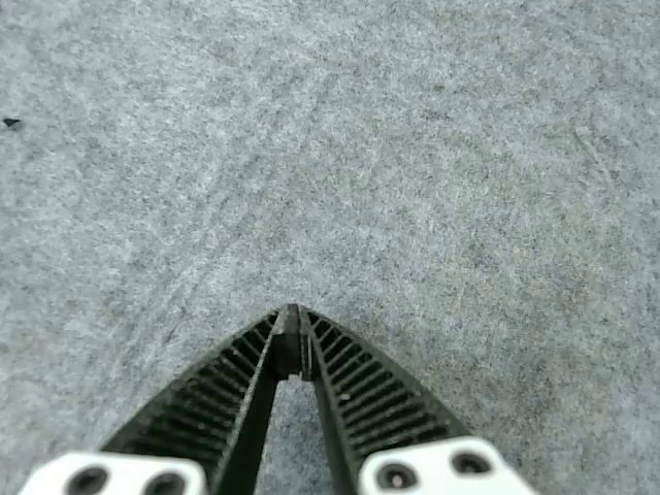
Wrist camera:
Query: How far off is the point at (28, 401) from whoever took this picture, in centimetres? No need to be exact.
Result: 15 cm.
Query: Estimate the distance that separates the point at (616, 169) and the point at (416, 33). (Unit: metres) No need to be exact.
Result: 0.10 m.
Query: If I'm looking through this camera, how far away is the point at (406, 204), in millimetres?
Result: 174 mm.
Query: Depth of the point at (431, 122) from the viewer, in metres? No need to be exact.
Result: 0.19 m.
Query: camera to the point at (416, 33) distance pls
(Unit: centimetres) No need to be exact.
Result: 20 cm.
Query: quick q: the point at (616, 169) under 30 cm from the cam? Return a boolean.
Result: True
